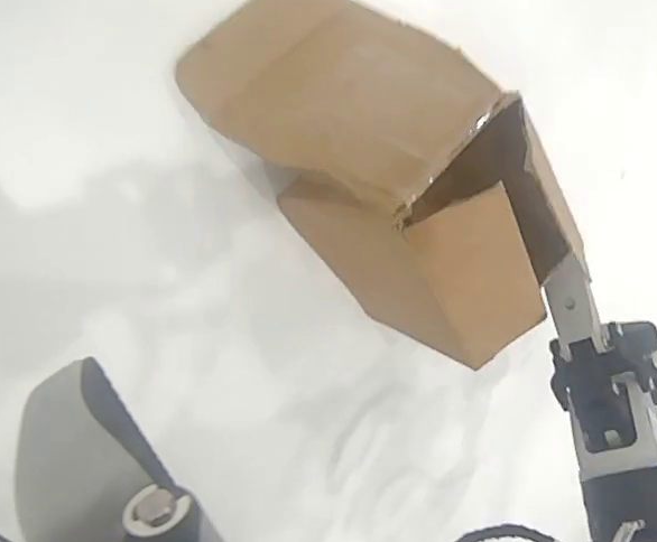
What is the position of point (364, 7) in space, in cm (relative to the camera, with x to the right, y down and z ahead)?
(1.5, -10.5, 23.5)

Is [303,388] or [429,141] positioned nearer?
[429,141]

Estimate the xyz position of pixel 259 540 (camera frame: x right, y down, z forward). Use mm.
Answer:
(-40, 144, 285)

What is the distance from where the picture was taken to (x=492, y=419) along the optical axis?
0.374 metres

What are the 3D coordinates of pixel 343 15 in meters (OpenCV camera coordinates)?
(0.007, -0.100, 0.234)

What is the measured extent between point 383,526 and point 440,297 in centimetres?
21.3

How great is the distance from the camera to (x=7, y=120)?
196mm

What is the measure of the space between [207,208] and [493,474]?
29.7 cm

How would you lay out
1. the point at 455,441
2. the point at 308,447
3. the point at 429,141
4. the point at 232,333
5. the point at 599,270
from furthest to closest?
the point at 599,270, the point at 455,441, the point at 308,447, the point at 232,333, the point at 429,141

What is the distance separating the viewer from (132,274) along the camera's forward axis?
0.737ft

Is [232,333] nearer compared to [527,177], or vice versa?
[527,177]

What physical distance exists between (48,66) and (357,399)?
0.636 feet

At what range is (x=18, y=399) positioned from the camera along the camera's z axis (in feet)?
0.700

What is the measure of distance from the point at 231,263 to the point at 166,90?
67 mm

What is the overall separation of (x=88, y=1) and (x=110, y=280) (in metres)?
0.090

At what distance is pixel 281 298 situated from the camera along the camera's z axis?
0.854ft

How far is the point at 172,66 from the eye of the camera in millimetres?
217

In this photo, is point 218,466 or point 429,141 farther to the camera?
point 218,466

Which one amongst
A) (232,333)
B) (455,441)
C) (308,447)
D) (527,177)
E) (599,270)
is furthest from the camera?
(599,270)

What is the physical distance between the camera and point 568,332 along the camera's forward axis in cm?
24.5

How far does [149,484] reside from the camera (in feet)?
0.306

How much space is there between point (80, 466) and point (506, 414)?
0.342 meters

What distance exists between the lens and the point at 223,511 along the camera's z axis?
269 mm
